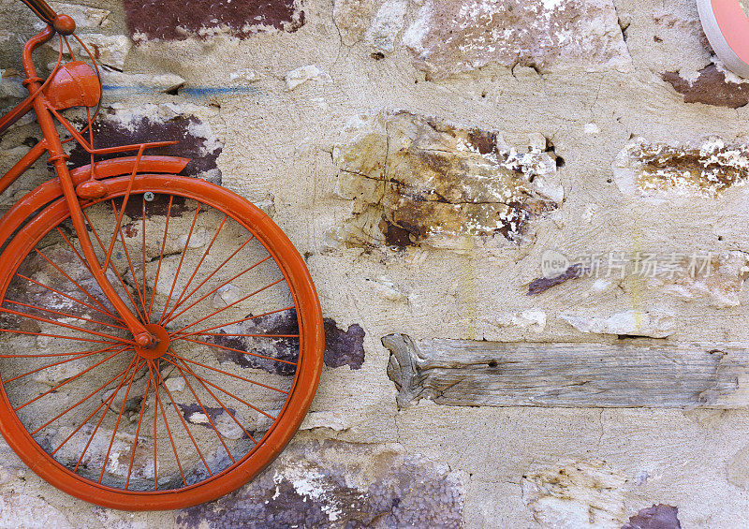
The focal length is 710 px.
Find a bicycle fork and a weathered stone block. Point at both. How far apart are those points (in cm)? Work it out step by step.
Bicycle fork: pixel (80, 223), depth ~ 139.3 cm
Weathered stone block: pixel (442, 183), depth ~ 144.7 cm
Difference in the image plane ~ 71.8 cm
Depth difference = 144.7 - 139.3 = 5.4 cm
Distance = sqrt(difference in the image plane**2 + depth difference**2) = sqrt(71.8**2 + 5.4**2) = 72.0 cm
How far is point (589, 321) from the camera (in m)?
1.463
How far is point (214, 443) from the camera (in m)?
1.501
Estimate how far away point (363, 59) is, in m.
1.455
